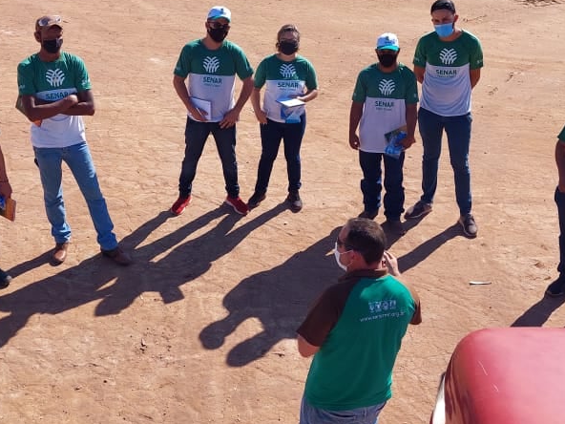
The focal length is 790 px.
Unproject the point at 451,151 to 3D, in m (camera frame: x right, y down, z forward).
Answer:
(1.54, -0.56, 7.32)

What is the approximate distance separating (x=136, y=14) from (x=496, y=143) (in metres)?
6.44

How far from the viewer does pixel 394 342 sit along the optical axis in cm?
372

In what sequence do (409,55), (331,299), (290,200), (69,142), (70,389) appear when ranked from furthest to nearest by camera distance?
(409,55) > (290,200) > (69,142) > (70,389) > (331,299)

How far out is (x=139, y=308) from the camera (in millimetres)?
6099

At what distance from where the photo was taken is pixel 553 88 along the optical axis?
1106cm

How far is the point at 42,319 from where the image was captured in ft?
19.4

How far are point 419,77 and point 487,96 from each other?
3684mm

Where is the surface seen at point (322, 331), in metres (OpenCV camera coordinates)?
(0.18, 0.54, 3.59)

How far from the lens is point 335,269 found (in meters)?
6.79

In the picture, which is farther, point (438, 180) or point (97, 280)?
point (438, 180)

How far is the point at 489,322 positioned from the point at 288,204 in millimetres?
2370

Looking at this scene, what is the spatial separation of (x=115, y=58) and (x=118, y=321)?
5.92 metres

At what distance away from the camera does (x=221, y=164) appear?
7876 millimetres

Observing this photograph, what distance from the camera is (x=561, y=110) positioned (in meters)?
10.3

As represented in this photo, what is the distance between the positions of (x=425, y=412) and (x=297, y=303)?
56.6 inches

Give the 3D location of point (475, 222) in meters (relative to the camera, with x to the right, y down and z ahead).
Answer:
(1.83, 0.10, 7.64)

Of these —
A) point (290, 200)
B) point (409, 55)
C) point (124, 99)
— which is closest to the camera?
point (290, 200)

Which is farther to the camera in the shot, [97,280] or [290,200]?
[290,200]

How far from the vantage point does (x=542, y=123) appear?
9.91 m

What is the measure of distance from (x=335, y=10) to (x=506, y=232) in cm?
737

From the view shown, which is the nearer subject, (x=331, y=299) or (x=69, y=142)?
(x=331, y=299)

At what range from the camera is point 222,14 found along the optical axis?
677 cm
